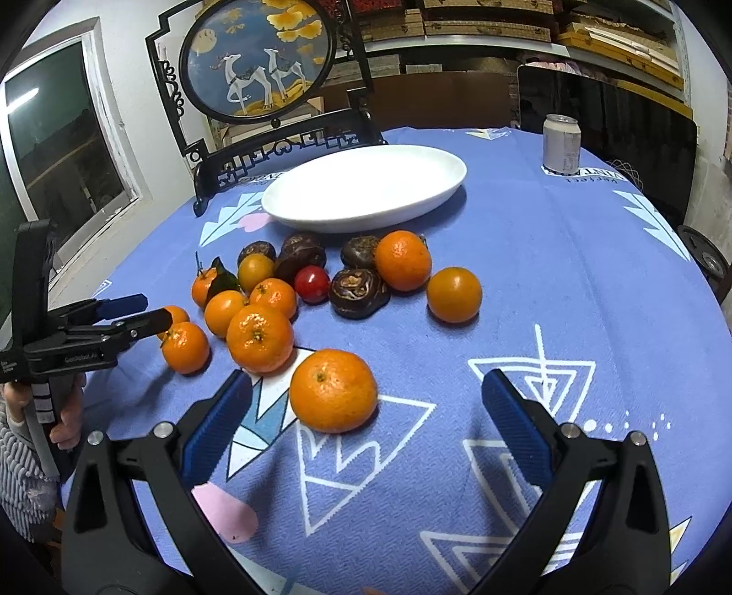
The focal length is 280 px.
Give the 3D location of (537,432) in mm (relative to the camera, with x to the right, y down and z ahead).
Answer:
(51, 42, 65)

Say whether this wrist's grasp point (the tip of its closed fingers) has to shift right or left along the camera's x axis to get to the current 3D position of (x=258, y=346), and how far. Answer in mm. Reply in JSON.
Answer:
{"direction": "left", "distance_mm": 67}

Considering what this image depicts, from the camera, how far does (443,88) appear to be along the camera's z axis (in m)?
0.892

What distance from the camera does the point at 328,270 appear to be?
250 mm

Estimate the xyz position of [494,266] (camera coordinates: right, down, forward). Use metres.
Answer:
(0.106, -0.020, 0.215)

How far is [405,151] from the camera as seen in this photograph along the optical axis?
1.293 feet

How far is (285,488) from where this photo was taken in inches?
4.68

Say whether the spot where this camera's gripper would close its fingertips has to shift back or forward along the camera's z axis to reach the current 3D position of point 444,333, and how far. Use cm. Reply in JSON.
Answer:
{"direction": "forward", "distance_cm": 5.0}

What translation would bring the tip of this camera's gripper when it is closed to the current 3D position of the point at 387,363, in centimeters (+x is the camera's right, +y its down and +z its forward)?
(1.2, 0.9, 4.2)

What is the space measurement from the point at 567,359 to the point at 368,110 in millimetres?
527

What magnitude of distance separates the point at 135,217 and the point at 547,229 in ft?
4.943

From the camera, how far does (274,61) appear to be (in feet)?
1.219

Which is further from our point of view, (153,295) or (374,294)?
(153,295)

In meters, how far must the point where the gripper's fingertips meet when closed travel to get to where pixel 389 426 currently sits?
0.041

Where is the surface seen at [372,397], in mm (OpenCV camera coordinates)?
(3, 53, 132)

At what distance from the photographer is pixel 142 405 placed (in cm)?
16.7

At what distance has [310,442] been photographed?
0.139 m

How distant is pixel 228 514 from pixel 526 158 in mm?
574

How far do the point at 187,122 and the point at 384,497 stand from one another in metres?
1.683

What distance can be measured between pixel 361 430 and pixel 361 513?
1.89 inches

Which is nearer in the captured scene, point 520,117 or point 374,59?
point 520,117

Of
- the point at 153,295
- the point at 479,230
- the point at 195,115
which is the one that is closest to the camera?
the point at 479,230

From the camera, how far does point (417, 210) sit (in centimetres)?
24.6

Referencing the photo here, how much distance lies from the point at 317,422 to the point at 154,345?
210 mm

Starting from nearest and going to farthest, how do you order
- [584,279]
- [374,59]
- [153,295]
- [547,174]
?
[584,279], [153,295], [547,174], [374,59]

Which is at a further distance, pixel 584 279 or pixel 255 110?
pixel 255 110

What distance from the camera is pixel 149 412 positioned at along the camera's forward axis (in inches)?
6.38
